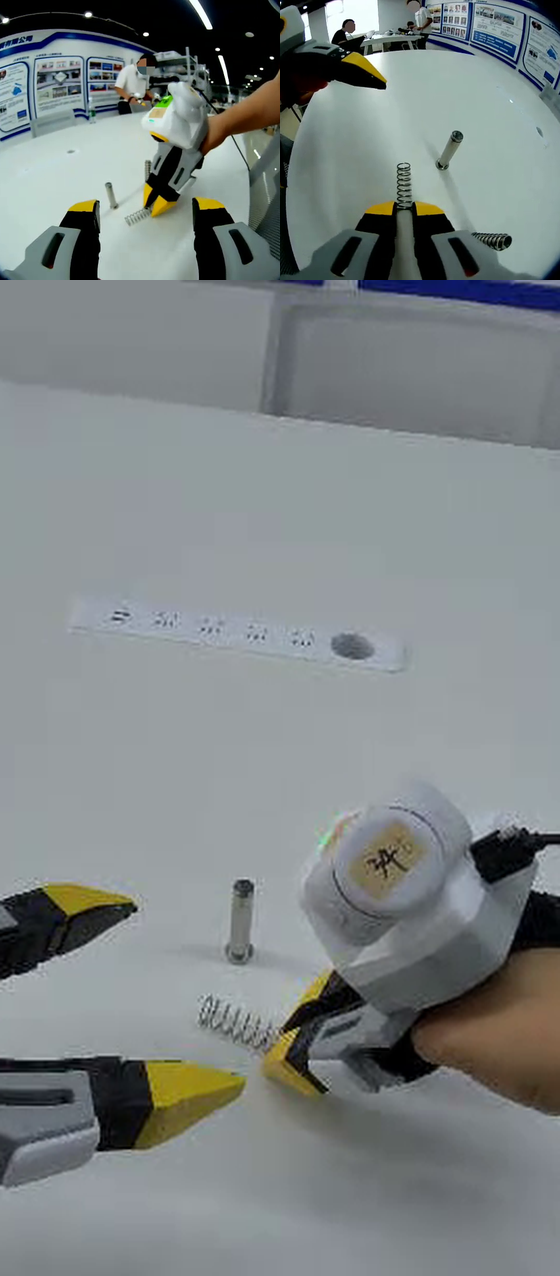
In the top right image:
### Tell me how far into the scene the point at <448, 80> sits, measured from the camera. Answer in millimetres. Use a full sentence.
Seen from the camera, the point at <448, 80> lies at a depth of 304 mm.

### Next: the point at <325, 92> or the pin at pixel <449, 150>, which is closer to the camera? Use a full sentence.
Looking at the point at <325, 92> and the pin at pixel <449, 150>, what sits nearer the lens is the pin at pixel <449, 150>.

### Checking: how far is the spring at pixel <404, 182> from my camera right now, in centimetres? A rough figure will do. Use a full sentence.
The z-distance from the camera to the spring at pixel <404, 182> is 13 cm.

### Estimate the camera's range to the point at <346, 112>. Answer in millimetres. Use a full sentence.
From the viewpoint of this photo, the point at <346, 112> is 197 mm away.

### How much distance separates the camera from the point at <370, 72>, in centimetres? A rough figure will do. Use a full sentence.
The point at <370, 72> is at a depth of 8 cm.

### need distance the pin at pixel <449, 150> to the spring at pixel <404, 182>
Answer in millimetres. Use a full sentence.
Measured in 3D, the distance from the pin at pixel <449, 150> to the spring at pixel <404, 182> is 61 mm.

